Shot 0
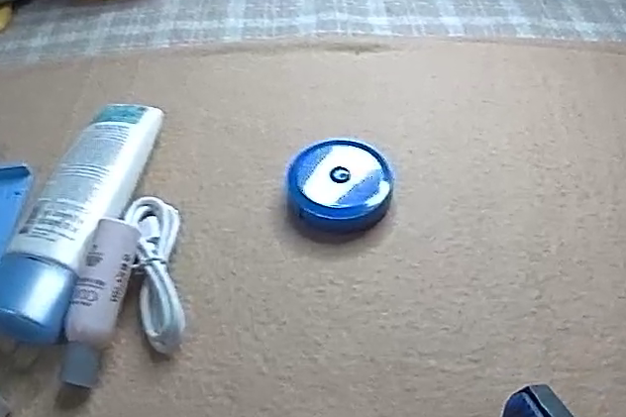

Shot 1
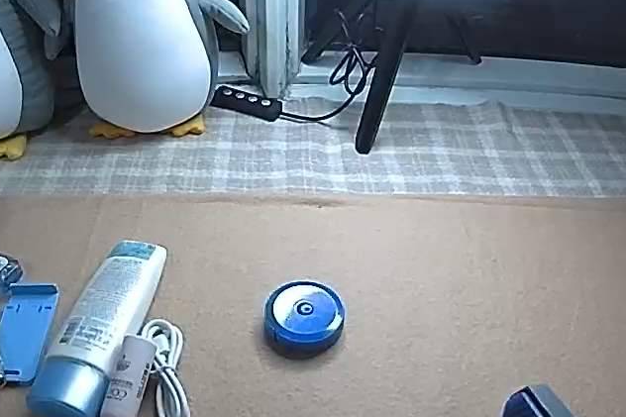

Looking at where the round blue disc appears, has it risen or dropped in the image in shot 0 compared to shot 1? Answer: Risen
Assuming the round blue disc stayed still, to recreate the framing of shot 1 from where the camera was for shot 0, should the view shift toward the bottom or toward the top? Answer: Toward the top
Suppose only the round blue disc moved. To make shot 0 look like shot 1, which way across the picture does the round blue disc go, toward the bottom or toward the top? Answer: Toward the bottom
